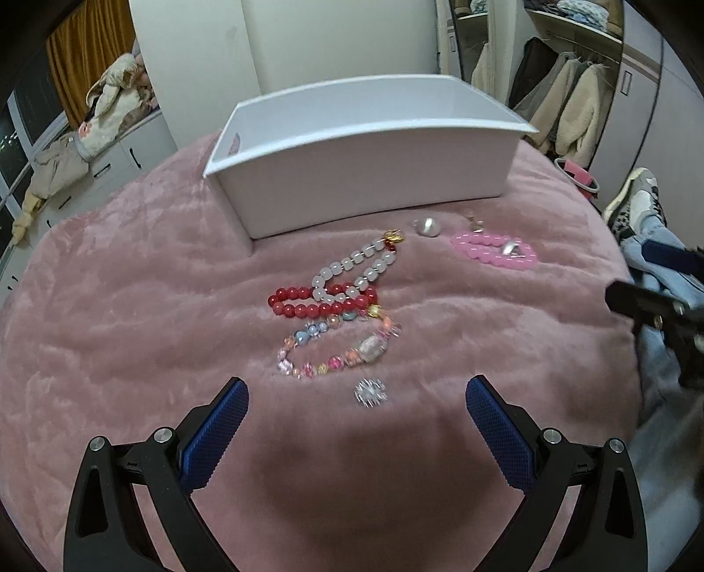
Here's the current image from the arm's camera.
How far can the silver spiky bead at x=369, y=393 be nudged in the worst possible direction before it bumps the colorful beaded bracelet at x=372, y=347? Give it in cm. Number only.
1.2

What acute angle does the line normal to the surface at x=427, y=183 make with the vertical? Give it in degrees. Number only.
84

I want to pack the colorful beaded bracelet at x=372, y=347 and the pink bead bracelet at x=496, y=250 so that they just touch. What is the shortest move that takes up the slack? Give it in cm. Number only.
9.2

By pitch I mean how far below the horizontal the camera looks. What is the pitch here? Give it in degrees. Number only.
55

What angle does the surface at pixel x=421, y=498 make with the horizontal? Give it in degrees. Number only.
0

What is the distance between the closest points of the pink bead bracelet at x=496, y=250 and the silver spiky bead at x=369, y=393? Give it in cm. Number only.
13.4

